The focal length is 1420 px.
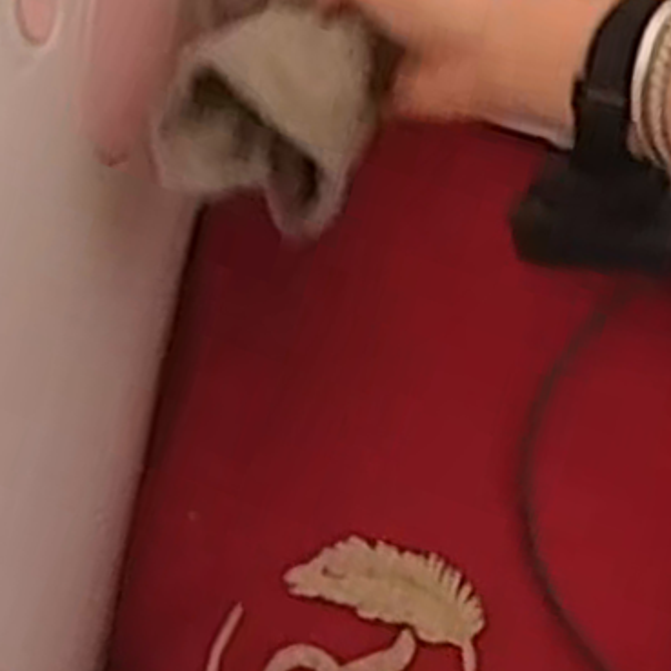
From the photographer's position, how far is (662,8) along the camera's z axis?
0.503 m

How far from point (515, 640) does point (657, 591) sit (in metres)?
0.077

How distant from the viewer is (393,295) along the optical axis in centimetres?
72.8

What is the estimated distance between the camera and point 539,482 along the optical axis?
28.52 inches

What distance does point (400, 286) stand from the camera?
2.384ft

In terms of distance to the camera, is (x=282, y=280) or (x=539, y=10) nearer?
(x=539, y=10)

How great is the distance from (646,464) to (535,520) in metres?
0.063

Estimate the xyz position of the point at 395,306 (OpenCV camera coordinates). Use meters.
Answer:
(0.030, -0.015, 0.728)

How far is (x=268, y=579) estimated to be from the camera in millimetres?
733

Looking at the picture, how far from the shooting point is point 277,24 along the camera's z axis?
0.629 meters

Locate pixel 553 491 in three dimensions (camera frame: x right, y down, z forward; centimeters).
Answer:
(11.0, 7.9, 72.4)

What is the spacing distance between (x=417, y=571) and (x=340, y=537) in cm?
4.2

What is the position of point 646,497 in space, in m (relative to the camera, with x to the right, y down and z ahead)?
(0.157, 0.082, 0.727)

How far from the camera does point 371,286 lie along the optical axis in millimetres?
731

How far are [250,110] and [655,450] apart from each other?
0.923 feet

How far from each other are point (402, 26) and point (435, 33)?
22 millimetres

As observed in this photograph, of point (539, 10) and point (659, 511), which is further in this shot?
point (659, 511)

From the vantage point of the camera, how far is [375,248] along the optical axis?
728mm

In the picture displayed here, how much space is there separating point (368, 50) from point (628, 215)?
0.149 metres

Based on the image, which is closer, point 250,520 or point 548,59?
point 548,59

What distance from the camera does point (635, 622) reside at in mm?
717
